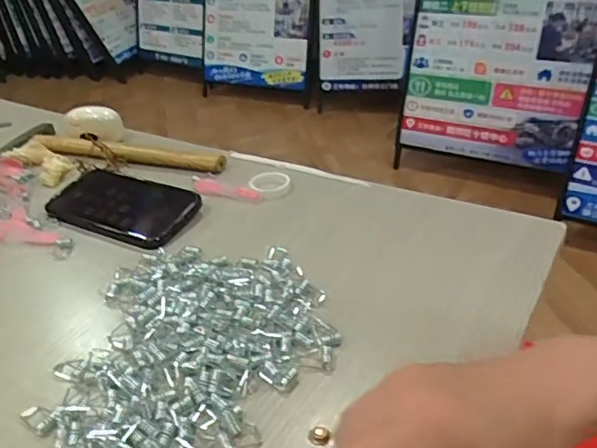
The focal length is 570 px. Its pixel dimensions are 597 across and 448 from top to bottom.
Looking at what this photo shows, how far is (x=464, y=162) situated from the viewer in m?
2.12

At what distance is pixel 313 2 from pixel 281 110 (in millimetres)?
543

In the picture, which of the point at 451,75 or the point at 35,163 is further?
the point at 451,75

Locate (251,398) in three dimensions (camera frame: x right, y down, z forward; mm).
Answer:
(-28, 103, 338)

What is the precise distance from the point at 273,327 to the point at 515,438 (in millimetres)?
172

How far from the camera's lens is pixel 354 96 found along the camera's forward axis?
2.68 meters

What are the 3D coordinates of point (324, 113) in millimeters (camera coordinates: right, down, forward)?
(125, -543, 2773)

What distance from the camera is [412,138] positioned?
210.2 cm

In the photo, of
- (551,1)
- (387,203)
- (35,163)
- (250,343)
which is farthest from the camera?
(551,1)

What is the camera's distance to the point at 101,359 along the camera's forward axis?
1.200 ft

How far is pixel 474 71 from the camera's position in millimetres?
1963

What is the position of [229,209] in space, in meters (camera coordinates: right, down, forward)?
(-0.064, -0.013, 0.521)

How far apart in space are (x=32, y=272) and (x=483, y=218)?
1.254ft

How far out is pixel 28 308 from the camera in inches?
16.89

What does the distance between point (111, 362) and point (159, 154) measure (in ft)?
0.97

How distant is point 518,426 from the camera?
255mm

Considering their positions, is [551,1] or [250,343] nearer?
[250,343]

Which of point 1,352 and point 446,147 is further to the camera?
point 446,147

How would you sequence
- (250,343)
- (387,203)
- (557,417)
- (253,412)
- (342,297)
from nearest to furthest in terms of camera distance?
(557,417), (253,412), (250,343), (342,297), (387,203)

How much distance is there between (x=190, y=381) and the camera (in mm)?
344

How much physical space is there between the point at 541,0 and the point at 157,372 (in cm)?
193.4

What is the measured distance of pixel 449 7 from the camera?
6.310ft

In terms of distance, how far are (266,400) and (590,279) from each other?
1.55 meters
